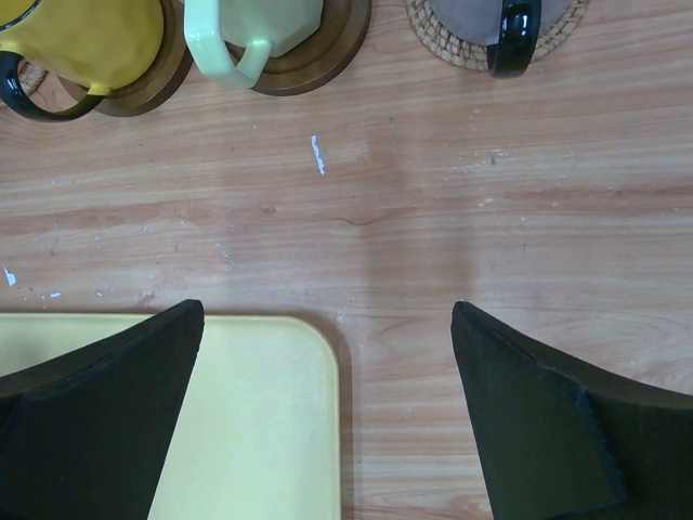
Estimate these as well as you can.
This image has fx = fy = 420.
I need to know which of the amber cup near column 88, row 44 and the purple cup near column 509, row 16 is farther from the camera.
the amber cup
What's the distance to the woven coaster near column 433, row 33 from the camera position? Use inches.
9.9in
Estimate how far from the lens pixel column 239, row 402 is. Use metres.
0.275m
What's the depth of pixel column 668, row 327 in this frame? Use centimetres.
22.9cm
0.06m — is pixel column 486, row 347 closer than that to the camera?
nope
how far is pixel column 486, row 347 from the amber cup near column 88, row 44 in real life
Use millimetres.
263mm
